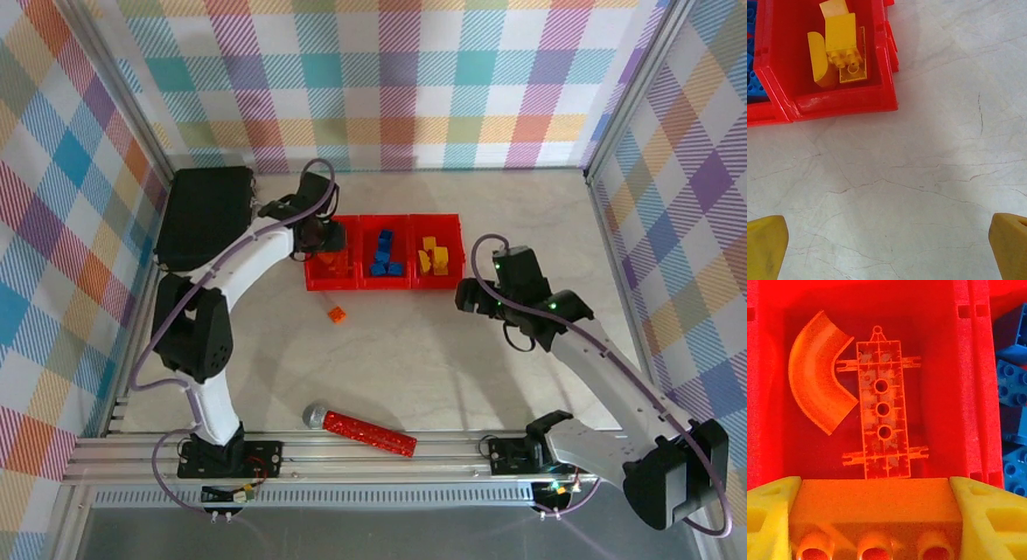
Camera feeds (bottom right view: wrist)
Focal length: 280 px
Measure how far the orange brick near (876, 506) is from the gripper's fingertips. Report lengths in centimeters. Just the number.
2.1

